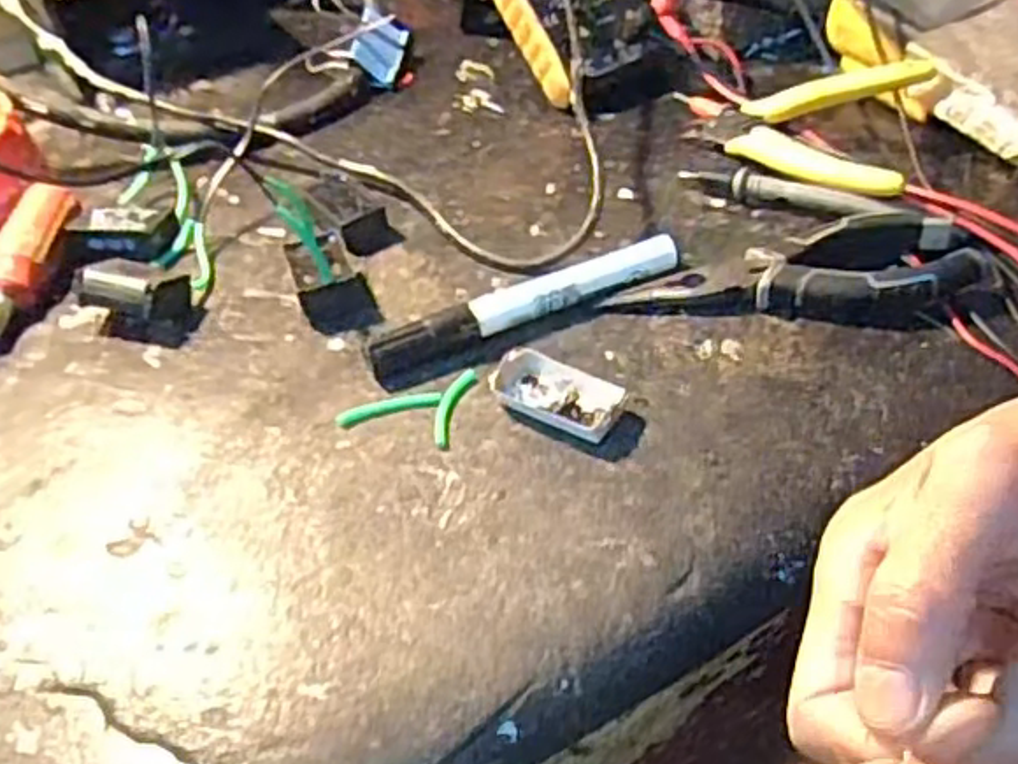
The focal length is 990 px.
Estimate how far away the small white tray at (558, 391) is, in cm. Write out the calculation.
Edge pixels: (494, 369), (617, 422)
Actual size parallel to the image plane ≈ 5.1 cm
Size in the image = √((617 − 494)² + (422 − 369)²) = 134 px
Depth = focal length × actual size ÷ size in the image = 990 × 5.1 ÷ 134 = 37.7 cm
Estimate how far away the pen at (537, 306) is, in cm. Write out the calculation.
Edge pixels: (370, 366), (679, 250)
Actual size parallel to the image plane ≈ 13.6 cm
Size in the image = √((679 − 370)² + (366 − 250)²) = 330 px
Depth = focal length × actual size ÷ size in the image = 990 × 13.6 ÷ 330 = 40.8 cm
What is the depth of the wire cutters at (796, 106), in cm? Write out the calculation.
Edge pixels: (706, 138), (933, 66)
Actual size parallel to the image plane ≈ 11.7 cm
Size in the image = √((933 − 706)² + (138 − 66)²) = 238 px
Depth = focal length × actual size ÷ size in the image = 990 × 11.7 ÷ 238 = 48.7 cm
